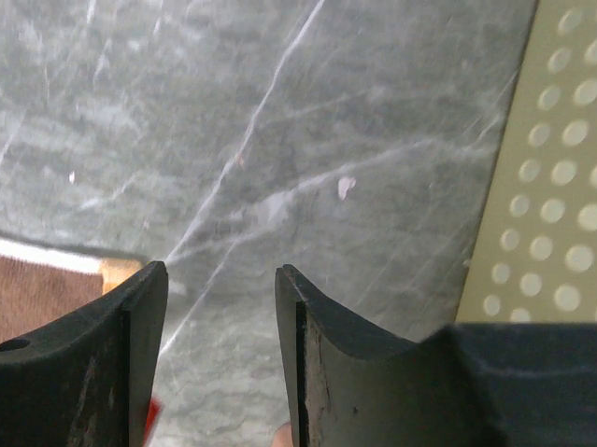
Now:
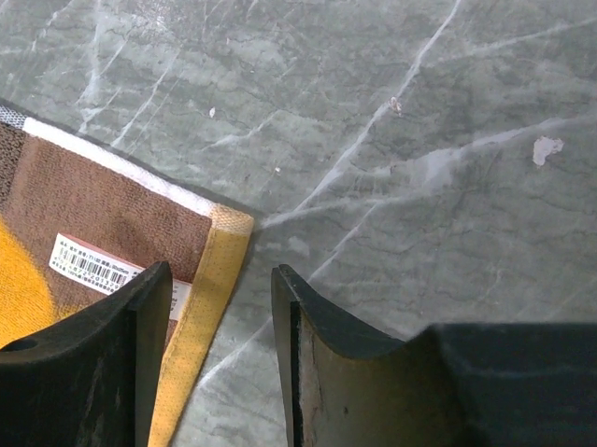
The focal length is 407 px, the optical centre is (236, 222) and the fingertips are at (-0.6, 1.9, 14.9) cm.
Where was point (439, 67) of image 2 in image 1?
[268, 128]
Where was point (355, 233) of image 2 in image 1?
[221, 269]
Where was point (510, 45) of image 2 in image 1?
[315, 110]
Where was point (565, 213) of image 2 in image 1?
[361, 229]
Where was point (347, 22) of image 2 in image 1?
[190, 90]
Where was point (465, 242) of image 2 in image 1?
[303, 260]
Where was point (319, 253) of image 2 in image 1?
[195, 290]
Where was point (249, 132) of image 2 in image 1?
[114, 193]
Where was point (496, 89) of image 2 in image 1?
[310, 143]
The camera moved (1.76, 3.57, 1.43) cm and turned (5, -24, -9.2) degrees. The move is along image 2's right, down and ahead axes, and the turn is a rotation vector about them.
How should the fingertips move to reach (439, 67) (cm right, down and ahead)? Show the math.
In image 1: (268, 128)
Lens distortion: small
With the camera's turn undone = (268, 128) rotated by (-5, 24, 9.2) degrees = (469, 177)
Shift in y = 177 − 67 = 110 px
Pixels from centre = 177 − 222 = -45 px
Depth = (focal length × move down − pixels from centre × move ahead) / shift = (407 × 3.57 − (-45) × 1.43) / 110 = (1452.99 − (-64.35)) / 110 = 1517.34 / 110 = 13.8 cm
Right of the camera = (x − centre x) × depth / focal length = (439 − 236) × 13.8 / 407 = 6.9 cm
Down from the camera = (y − centre y) × depth / focal length = (67 − 222) × 13.8 / 407 = -5.3 cm
From the fingertips = (right, down, depth) − fingertips = (6.9, -5.3, 13.8) − (-0.6, 1.9, 14.9) = (7.5, -7.2, -1.1) cm
Between the fingers? no
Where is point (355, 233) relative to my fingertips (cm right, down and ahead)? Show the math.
In image 1: (221, 269)
Lens distortion: small
With the camera's turn undone = (221, 269) rotated by (-5, 24, 9.2) degrees = (388, 322)
Shift in y = 322 − 233 = 89 px
Pixels from centre = 322 − 222 = 100 px
Depth = (focal length × move down − pixels from centre × move ahead) / shift = (407 × 3.57 − 100 × 1.43) / 89 = (1452.99 − 143) / 89 = 1309.99 / 89 = 14.7 cm
Right of the camera = (x − centre x) × depth / focal length = (355 − 236) × 14.7 / 407 = 4.3 cm
Down from the camera = (y − centre y) × depth / focal length = (233 − 222) × 14.7 / 407 = 0.4 cm
From the fingertips = (right, down, depth) − fingertips = (4.3, 0.4, 14.7) − (-0.6, 1.9, 14.9) = (4.9, -1.5, -0.2) cm
Between the fingers? maybe
